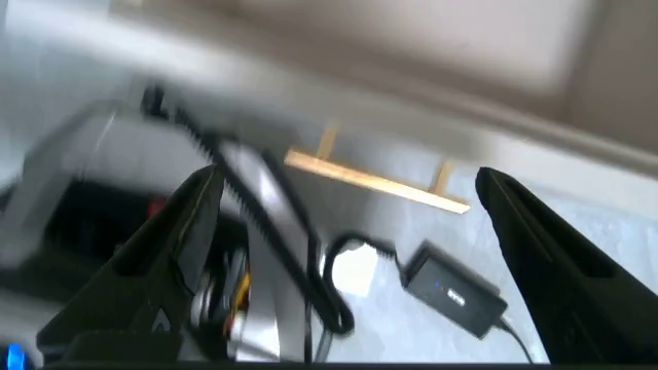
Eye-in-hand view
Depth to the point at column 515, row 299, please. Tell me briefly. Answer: I'd estimate 72.8 cm.
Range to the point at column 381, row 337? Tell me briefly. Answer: 76.8 cm, roughly.
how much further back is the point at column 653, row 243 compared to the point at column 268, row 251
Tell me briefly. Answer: 24.1 cm behind.
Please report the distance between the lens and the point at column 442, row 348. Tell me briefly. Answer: Roughly 76.1 cm.
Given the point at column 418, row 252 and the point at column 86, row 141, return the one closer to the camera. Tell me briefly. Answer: The point at column 86, row 141, I think.
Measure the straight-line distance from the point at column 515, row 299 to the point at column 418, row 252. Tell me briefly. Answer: About 23.7 cm, straight-line.
